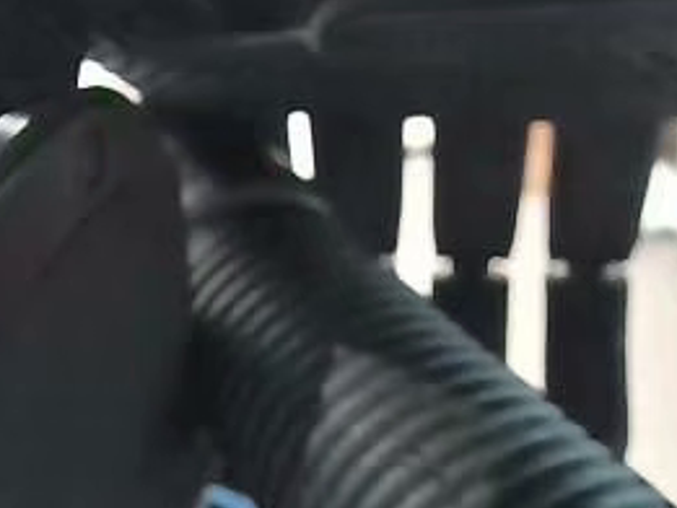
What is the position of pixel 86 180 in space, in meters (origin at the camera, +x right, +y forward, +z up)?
(-0.019, 0.063, 0.005)

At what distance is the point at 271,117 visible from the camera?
0.093m

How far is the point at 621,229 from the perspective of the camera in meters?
0.110

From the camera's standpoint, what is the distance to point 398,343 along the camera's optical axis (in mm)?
69

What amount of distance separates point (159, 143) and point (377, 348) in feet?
0.084

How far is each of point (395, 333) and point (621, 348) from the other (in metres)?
0.063

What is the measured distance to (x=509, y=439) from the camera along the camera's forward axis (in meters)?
0.059

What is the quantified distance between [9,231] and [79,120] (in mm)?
10

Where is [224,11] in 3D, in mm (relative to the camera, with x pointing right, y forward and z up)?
(-9, 67, 19)

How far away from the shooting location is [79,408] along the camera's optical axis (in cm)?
6.5

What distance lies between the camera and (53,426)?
6.3cm

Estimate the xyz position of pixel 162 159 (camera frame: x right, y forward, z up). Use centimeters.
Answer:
(-1.5, 7.0, 0.8)

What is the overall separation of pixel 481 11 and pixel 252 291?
0.110 feet

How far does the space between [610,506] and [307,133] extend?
6.5 cm

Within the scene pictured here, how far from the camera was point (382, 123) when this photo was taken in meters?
0.095

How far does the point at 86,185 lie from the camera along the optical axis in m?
0.063

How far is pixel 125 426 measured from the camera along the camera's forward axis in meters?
0.070
